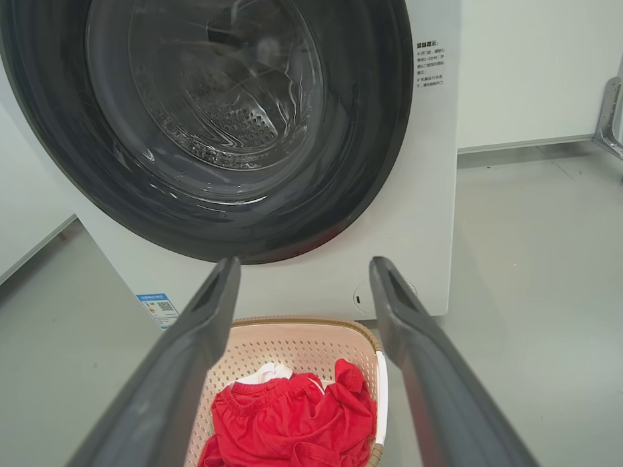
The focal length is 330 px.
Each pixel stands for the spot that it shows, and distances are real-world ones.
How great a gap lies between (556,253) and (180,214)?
0.791 meters

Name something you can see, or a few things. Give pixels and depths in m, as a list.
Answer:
- basket [296,346]: 0.524 m

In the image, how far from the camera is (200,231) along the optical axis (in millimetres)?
513

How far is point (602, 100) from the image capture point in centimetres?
100.3

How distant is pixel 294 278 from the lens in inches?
22.75

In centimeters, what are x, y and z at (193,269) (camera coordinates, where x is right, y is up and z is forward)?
(-21.2, -6.5, 59.0)

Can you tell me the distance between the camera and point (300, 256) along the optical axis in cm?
54.7

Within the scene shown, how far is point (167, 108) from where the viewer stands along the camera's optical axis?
0.493 m

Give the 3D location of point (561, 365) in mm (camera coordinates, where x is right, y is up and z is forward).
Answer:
(412, -217, 511)

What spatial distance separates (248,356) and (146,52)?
467mm

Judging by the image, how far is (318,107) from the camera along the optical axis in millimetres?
427

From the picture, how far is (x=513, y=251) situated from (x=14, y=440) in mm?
1131

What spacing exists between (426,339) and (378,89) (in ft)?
1.182

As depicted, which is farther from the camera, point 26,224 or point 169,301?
point 26,224

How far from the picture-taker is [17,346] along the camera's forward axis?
83.4 centimetres

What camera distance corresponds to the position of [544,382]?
1.621 ft

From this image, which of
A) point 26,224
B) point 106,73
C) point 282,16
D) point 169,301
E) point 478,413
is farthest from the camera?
point 26,224

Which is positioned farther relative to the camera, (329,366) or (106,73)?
(329,366)
